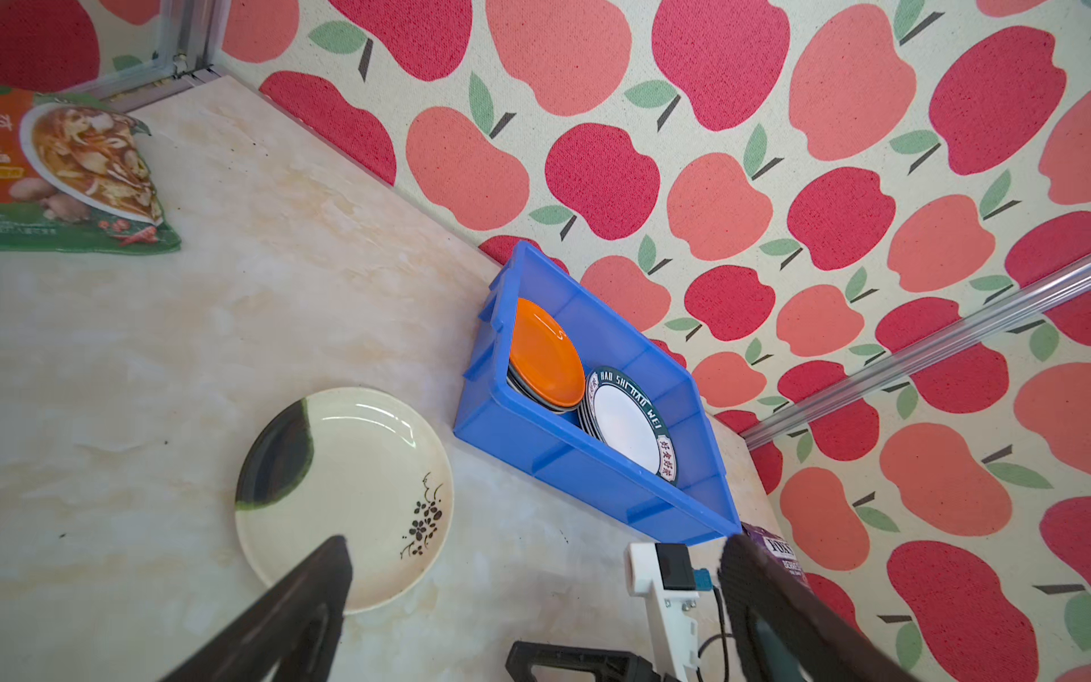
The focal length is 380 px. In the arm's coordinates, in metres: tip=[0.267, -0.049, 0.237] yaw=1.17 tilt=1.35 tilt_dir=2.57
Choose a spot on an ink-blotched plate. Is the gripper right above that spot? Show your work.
Ink-blotched plate: pixel (354, 472)
Going straight down, the gripper lands at: (287, 679)
Error right in the picture ≈ -0.004 m
Error up in the picture ≈ 0.114 m
Picture right, in the arm's axes = (cos(yaw), sin(yaw)) = (cos(1.17), sin(1.17)) = (0.390, 0.921)
Picture up, in the arm's axes = (-sin(yaw), cos(yaw)) = (-0.921, 0.390)
Move = error right × picture right + error up × picture up = -0.004 × (0.390, 0.921) + 0.114 × (-0.921, 0.390) = (-0.107, 0.041) m
New position = tip + move = (0.267, -0.049) + (-0.107, 0.041) = (0.160, -0.008) m
Distance to move = √((-0.107)² + 0.041²) = 0.115 m
Lined up (within 0.02 m)? 0.115 ≥ 0.02, so no
